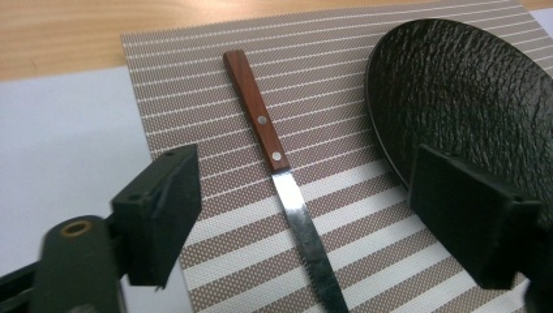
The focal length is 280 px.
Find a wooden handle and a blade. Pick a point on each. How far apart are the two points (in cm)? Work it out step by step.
Wooden handle: pixel (235, 59), depth ≈ 20.6 cm
Blade: pixel (300, 223), depth ≈ 17.7 cm
Difference in the image plane ≈ 12.1 cm
Depth difference = 20.6 − 17.7 = 2.9 cm
Distance = √(difference in the image plane² + depth difference²) = √(12.1² + 2.9²) = 12.4 cm
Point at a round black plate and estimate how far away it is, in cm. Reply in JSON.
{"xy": [459, 93], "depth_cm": 24.3}
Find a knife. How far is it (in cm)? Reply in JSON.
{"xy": [317, 265], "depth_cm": 17.0}
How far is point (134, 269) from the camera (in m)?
0.07
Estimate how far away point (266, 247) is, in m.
0.17
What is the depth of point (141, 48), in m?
0.21
